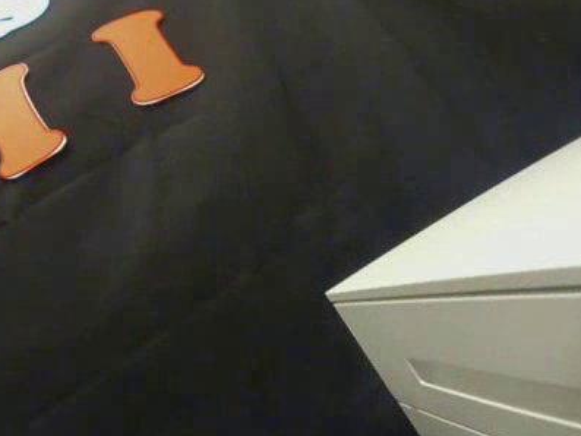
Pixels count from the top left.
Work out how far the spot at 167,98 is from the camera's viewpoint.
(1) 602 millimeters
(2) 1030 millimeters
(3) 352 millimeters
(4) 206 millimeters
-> 2
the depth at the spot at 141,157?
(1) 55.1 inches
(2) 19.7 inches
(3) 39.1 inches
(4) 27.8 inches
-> 3
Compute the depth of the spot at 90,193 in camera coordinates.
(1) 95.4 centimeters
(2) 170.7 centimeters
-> 1
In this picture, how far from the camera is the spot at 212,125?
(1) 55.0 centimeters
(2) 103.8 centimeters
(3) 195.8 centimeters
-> 2
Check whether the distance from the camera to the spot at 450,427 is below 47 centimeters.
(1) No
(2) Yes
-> 2
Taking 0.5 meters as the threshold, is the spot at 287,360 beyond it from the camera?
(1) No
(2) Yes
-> 2
